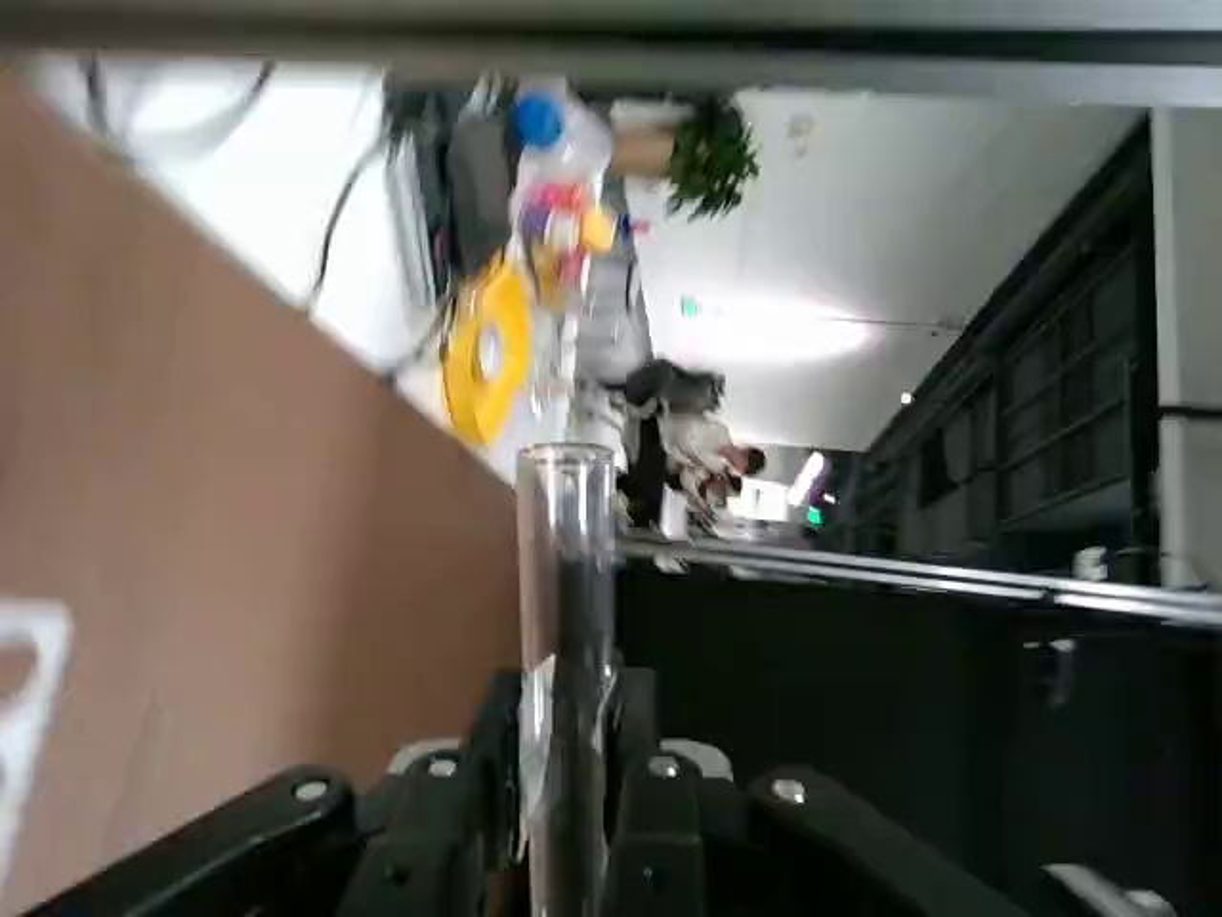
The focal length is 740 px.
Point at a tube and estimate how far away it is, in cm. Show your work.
Position in the image: (566, 520)
Opposite edges: (524, 681), (613, 681)
Size in pixels = 613 - 524 = 89 px
Real size ≈ 1.7 cm
Distance from the camera = focal length * real size / size in pixels = 740 * 1.7 / 89 = 14.1 cm
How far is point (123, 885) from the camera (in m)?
0.09
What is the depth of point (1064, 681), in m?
1.20
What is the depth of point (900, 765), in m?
1.22
